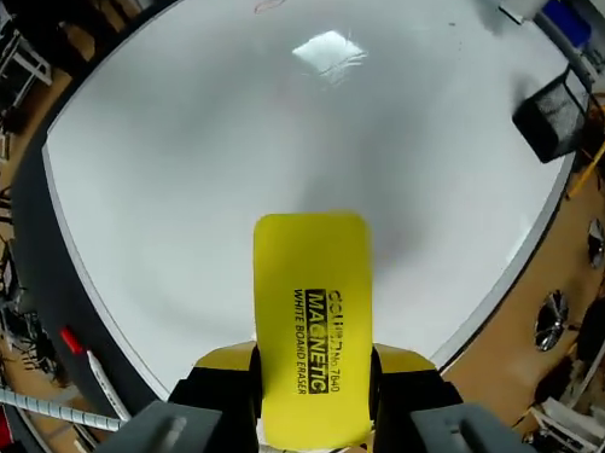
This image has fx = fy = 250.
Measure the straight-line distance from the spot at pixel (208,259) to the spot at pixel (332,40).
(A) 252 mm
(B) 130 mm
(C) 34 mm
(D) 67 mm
A

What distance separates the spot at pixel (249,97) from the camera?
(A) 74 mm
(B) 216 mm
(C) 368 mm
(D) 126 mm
B

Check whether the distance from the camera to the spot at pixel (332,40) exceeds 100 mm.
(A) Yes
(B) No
A

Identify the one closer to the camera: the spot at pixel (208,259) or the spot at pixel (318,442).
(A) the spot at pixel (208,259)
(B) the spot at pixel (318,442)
B

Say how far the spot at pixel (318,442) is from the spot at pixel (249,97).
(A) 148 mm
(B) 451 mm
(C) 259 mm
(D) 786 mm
C

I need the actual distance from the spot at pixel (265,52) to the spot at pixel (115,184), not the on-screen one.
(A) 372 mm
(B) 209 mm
B

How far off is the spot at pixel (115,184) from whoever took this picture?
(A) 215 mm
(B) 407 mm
A

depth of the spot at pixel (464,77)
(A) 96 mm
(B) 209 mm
B

